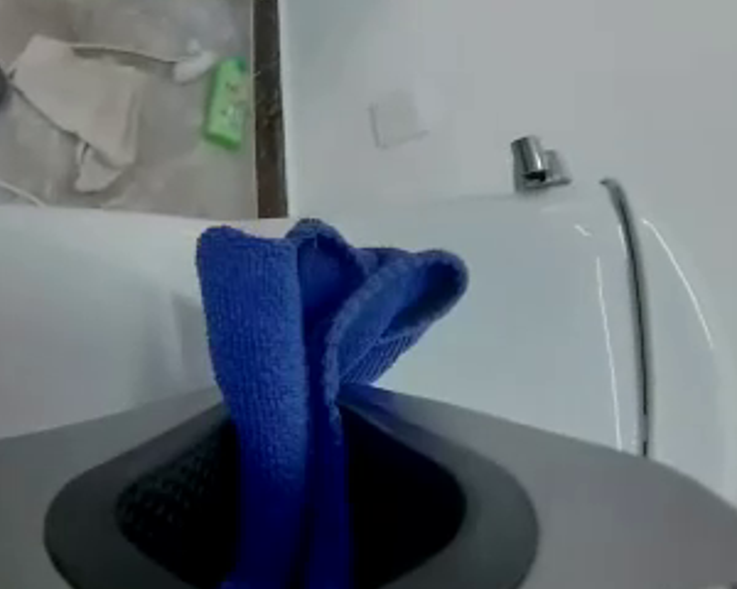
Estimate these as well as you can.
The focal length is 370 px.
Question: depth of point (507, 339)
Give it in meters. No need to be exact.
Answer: 0.20 meters

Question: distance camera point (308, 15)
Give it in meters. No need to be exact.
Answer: 0.65 meters

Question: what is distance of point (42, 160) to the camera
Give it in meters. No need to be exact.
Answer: 0.38 meters

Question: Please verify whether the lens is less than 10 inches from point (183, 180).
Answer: nope

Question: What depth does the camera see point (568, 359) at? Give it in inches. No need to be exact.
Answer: 8 inches

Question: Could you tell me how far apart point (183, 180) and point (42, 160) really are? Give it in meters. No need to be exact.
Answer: 0.25 meters

